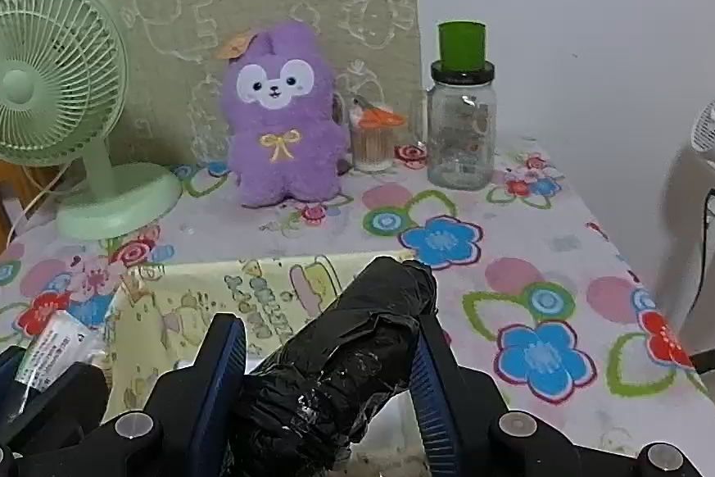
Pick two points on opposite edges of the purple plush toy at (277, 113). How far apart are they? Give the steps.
Physical size ≈ 12.1 cm
Endpoints: (227, 119), (331, 108)
Size in pixels = sqrt((331 - 227)^2 + (119 - 108)^2) = 105 px
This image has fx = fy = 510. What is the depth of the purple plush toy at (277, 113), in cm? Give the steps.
Depth = focal length * physical size / size in pixels = 510 * 12.1 / 105 = 58.8 cm
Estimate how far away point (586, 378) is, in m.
0.32
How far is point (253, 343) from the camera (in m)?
0.34
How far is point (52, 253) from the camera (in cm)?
53.9
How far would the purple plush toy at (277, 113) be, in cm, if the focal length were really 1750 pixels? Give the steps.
Depth = focal length * physical size / size in pixels = 1750 * 12.1 / 105 = 201.7 cm
